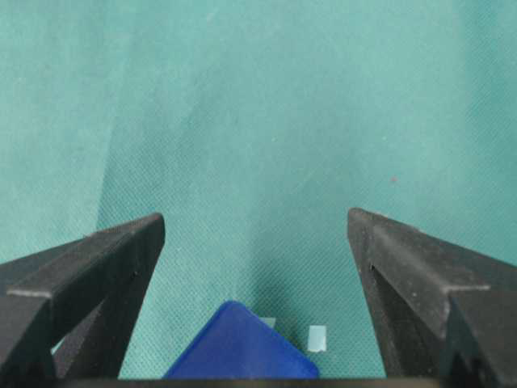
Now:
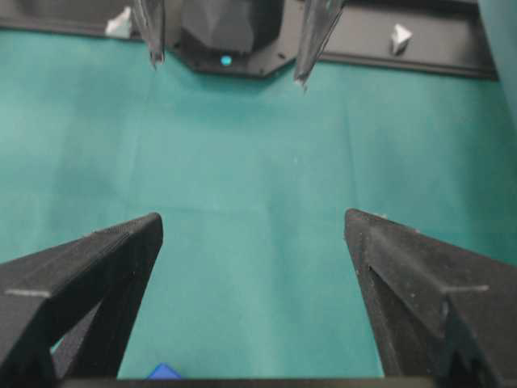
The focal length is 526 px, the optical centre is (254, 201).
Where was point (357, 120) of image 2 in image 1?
out of view
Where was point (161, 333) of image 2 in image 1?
[195, 275]
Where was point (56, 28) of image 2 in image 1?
out of view
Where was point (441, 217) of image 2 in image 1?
out of view
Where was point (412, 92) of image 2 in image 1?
out of view
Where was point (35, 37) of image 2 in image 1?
out of view
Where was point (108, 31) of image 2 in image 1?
out of view
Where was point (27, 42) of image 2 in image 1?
out of view
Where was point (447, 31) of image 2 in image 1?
out of view
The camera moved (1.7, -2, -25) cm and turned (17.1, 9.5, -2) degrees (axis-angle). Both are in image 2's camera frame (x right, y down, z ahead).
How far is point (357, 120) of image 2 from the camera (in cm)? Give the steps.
In image 1: out of view, so can't triangulate
Estimated depth ≈ 60.4 cm
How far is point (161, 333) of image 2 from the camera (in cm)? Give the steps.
In image 1: (195, 275)
Lens distortion: small
Without the rotation = (195, 275) rotated by (-17.1, -9.5, 2) degrees = (87, 450)
Parallax in y = 450 − 333 = 117 px
Pixels from centre = 450 − 201 = 249 px
Depth = (focal length × move down − pixels from centre × move ahead) / parallax = (526 × (-2) − 249 × (-25)) / 117 = (-1052 − (-6225)) / 117 = 5173 / 117 = 44.2 cm
